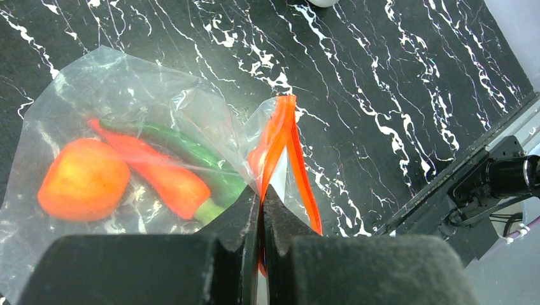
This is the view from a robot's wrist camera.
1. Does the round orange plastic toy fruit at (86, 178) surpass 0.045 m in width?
yes
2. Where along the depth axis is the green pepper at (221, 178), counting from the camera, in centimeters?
roughly 28.8 cm
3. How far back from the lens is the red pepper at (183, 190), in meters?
roughly 0.282 m
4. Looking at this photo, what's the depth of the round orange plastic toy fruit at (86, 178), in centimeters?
roughly 26.7 cm
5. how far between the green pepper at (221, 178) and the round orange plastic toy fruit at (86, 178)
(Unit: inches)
roughly 5.2 in
